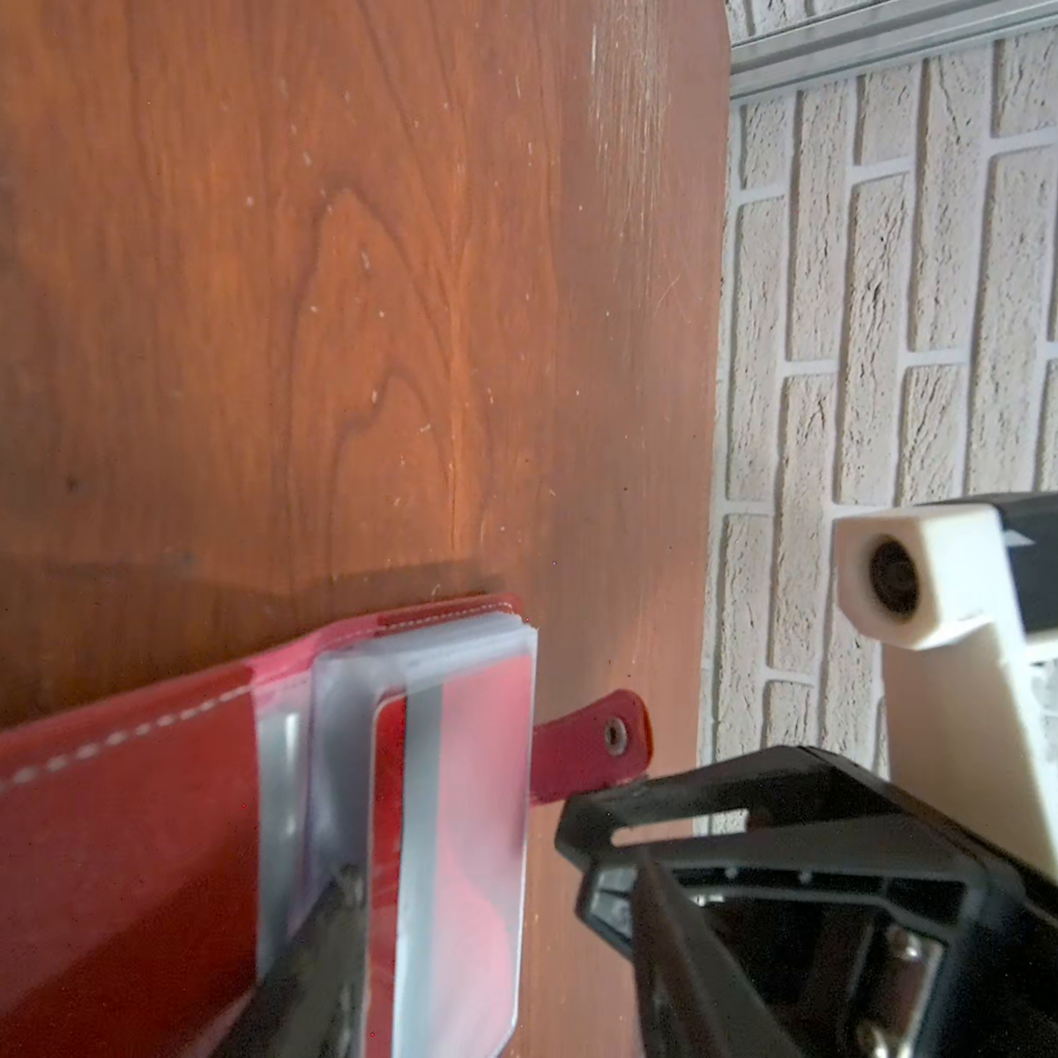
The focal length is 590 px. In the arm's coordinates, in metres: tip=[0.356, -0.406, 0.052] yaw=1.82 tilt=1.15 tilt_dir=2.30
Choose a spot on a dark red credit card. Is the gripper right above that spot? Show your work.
Dark red credit card: at (478, 805)
Going straight down, the gripper lands at: (404, 867)
Gap right in the image ≈ 0.024 m
Gap up in the image ≈ 0.001 m
Image right, in the arm's axes = (cos(yaw), sin(yaw)) = (cos(1.82), sin(1.82)) = (-0.247, 0.969)
Image up, in the arm's axes = (-sin(yaw), cos(yaw)) = (-0.969, -0.247)
Move = gap right × image right + gap up × image up = 0.024 × (-0.247, 0.969) + 0.001 × (-0.969, -0.247) = (-0.007, 0.023) m
New position = tip + move = (0.356, -0.406) + (-0.007, 0.023) = (0.349, -0.383) m
Length of the move = √((-0.007)² + 0.023²) = 0.024 m
Lined up (within 0.02 m)? 0.024 ≥ 0.02, so no
